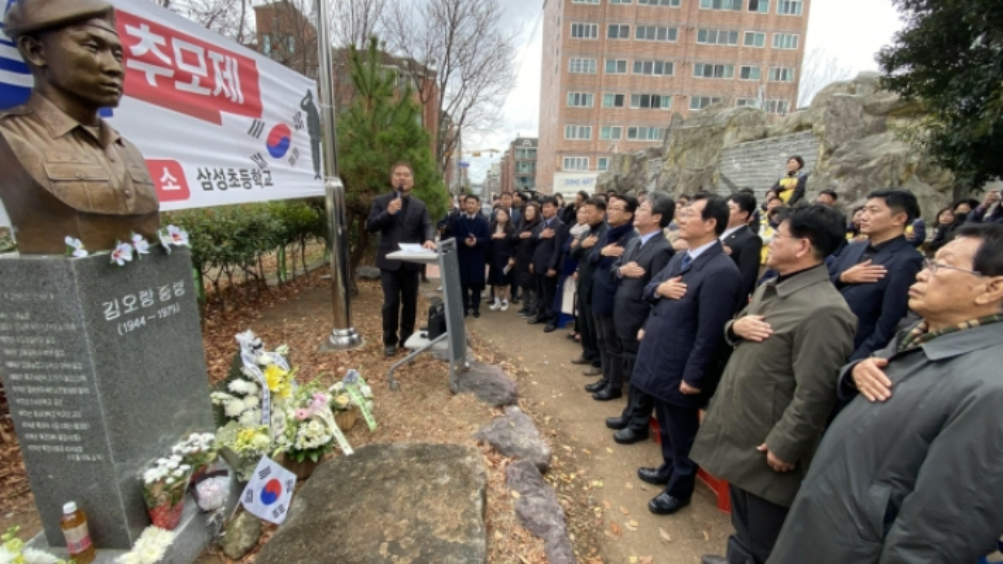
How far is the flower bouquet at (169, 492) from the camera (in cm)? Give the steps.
Edges: (173, 453), (154, 526)
Actual size ≈ 34.5 cm
Size in the image = √((173 - 154)² + (526 - 453)²) = 75 px
Focal length ≈ 450 px
Depth = focal length × actual size / size in the image = 450 × 34.5 / 75 = 207.0 cm
